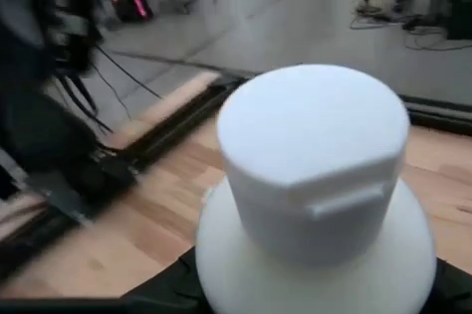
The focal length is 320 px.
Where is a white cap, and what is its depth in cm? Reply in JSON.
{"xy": [314, 123], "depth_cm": 4.3}
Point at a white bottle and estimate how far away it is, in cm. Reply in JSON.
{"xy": [316, 260], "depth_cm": 5.1}
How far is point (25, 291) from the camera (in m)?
0.423
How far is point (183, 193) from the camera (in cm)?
50.8
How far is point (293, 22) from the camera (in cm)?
343.1
